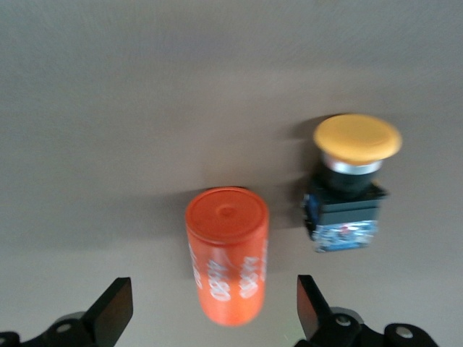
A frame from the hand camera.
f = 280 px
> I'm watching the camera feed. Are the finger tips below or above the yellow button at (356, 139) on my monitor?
below
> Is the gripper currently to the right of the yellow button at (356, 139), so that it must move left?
nope
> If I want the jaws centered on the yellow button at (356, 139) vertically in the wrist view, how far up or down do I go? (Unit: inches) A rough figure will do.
3 in up
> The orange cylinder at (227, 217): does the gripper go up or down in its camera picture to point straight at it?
up
